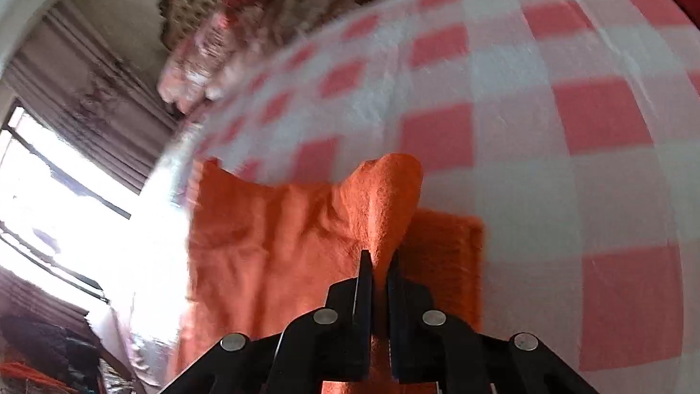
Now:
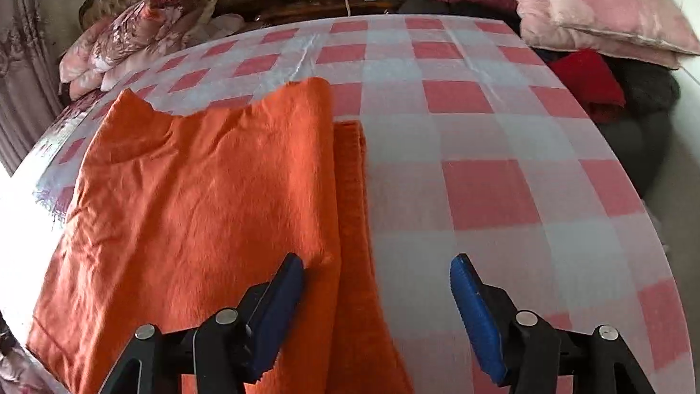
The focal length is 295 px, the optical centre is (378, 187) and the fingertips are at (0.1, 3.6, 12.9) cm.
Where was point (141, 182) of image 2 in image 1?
[238, 283]
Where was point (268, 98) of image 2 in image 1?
[345, 184]
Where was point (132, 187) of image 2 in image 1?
[232, 287]
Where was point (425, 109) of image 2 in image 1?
[562, 147]
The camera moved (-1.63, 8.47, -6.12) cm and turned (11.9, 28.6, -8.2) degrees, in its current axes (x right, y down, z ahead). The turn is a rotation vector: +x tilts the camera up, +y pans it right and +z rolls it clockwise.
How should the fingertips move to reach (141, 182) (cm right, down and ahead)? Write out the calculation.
Match in image 1: (238, 283)
Lens distortion: too large to triangulate
Depth by eye ≈ 16.6 cm
Right of the camera ≈ -17.6 cm
Down from the camera ≈ -0.4 cm
From the fingertips = (right, down, depth) - fingertips = (-17.6, -0.4, 16.6) - (0.1, 3.6, 12.9) = (-17.7, -4.0, 3.7) cm
Would the fingertips close on that exact spot? no
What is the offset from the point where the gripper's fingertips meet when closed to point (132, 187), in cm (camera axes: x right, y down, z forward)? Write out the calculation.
Match in image 1: (232, 287)
Lens distortion: too large to triangulate
Depth by eye ≈ 16.5 cm
Right of the camera ≈ -18.6 cm
Down from the camera ≈ -0.1 cm
From the fingertips = (right, down, depth) - fingertips = (-18.6, -0.1, 16.5) - (0.1, 3.6, 12.9) = (-18.7, -3.7, 3.6) cm
Would the fingertips close on that exact spot? no
